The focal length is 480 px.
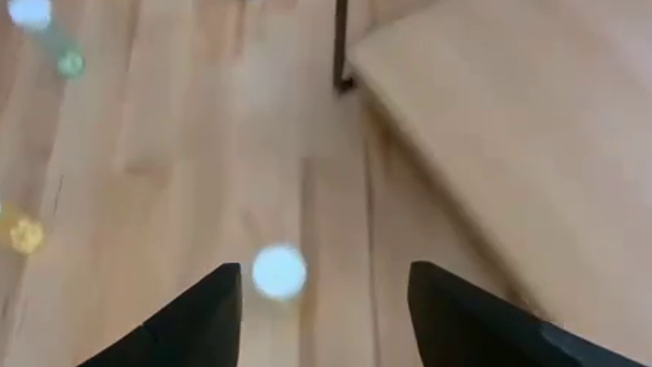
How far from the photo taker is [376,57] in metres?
0.302

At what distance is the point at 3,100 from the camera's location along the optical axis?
0.336m

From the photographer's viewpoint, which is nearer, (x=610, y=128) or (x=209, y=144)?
(x=610, y=128)

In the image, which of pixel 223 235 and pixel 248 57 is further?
pixel 248 57

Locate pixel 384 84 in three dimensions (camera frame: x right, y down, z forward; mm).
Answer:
(34, -60, 294)

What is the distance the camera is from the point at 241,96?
1.119 feet

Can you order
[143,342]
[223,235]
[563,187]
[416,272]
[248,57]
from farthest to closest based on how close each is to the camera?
[248,57] → [223,235] → [563,187] → [416,272] → [143,342]

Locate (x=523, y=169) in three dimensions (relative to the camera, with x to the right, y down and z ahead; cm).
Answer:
(10.8, -0.7, 27.1)

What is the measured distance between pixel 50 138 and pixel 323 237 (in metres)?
0.206

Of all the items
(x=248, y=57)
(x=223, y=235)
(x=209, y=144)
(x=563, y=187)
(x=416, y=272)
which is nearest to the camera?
(x=416, y=272)

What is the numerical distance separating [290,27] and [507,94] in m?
0.169

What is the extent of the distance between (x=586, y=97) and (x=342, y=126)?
0.484ft

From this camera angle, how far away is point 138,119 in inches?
13.05

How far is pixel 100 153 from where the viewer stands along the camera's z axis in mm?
320

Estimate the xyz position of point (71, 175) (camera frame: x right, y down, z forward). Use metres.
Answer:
(-0.174, -0.006, 0.312)

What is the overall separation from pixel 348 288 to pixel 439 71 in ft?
0.468

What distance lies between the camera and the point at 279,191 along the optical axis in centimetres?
31.1

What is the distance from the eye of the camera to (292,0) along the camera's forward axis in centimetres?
37.9

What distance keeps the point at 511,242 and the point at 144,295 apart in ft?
0.694

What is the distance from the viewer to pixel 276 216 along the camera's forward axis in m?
0.303

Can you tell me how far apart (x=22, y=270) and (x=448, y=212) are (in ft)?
0.893

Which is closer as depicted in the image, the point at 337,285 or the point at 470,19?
the point at 337,285

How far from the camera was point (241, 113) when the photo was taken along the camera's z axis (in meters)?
0.335
